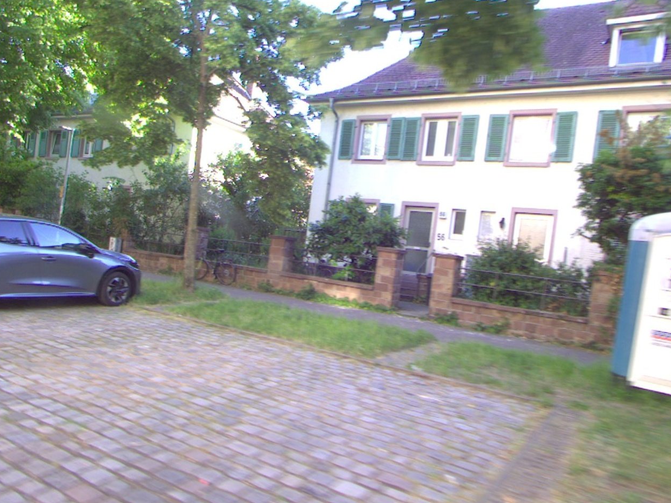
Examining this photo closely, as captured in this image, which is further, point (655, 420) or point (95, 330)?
point (95, 330)

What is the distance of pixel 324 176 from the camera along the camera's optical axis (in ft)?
62.0

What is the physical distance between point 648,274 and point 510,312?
4791mm

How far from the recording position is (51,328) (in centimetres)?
731

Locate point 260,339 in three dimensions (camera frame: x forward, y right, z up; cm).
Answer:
(820, -117, -132)

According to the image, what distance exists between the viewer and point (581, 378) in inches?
288

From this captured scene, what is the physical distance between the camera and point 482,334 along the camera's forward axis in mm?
10978

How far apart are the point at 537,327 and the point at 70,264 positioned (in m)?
9.05

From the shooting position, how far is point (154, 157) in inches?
422

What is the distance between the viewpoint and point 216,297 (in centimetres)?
1167

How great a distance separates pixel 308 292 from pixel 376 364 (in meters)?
6.81

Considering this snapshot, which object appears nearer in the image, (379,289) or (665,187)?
(665,187)

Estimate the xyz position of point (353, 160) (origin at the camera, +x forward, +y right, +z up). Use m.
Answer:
(18.35, 0.61, 3.01)

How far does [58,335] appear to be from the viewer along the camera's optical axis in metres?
6.89

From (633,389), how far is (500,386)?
5.28ft

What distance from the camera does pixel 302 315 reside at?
34.2 ft

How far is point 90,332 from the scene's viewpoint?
7339 millimetres

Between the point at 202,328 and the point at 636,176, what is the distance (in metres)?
8.11

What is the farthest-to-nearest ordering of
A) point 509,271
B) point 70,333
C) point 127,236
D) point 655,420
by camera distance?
point 127,236 > point 509,271 > point 70,333 > point 655,420

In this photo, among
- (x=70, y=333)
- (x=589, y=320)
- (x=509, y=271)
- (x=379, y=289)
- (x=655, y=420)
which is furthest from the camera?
(x=379, y=289)

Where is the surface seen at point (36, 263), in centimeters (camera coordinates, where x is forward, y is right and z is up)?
(836, -472, -18)

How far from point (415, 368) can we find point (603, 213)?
5.92 metres

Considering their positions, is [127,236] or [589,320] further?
[127,236]
